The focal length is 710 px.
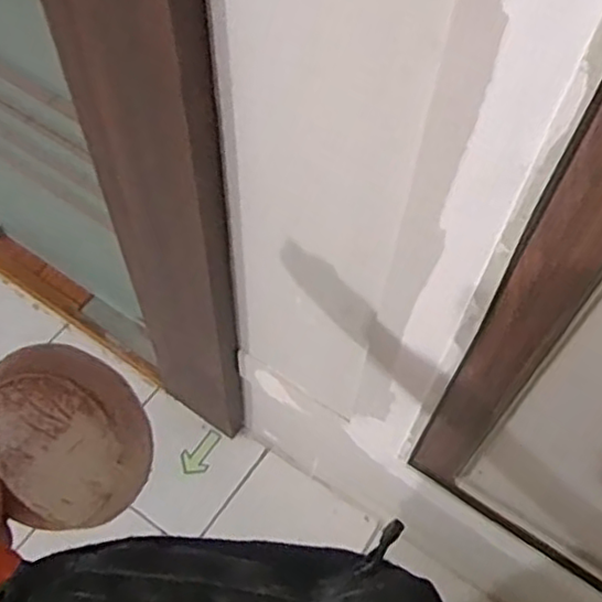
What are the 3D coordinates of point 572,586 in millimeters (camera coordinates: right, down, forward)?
(515, 540, 1345)

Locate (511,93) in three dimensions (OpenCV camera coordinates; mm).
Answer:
(162, -160, 551)

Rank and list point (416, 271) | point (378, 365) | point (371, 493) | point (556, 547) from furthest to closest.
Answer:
point (371, 493) > point (556, 547) > point (378, 365) > point (416, 271)

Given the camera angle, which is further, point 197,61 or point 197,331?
point 197,331

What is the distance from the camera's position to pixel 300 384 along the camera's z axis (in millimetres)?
1258

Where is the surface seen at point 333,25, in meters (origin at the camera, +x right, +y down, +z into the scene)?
(0.028, -0.240, 0.620)

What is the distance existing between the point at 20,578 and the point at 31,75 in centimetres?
185.1

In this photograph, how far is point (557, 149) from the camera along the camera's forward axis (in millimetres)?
552

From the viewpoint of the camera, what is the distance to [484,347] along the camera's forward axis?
2.716 ft

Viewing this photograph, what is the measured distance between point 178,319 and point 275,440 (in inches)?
15.92

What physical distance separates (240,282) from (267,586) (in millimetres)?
730

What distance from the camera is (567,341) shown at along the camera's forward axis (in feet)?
2.367

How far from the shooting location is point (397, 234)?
2.512 feet

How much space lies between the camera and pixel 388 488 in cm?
151.7

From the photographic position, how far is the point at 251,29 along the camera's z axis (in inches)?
26.67

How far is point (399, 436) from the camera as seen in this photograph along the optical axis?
3.681 ft

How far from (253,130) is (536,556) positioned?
1043 mm

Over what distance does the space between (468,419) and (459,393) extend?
45mm

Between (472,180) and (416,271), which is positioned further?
(416,271)

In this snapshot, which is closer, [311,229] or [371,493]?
[311,229]

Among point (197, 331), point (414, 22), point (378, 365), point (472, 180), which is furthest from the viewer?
point (197, 331)

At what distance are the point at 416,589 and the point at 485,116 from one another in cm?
38.5

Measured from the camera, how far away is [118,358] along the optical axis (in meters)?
1.743
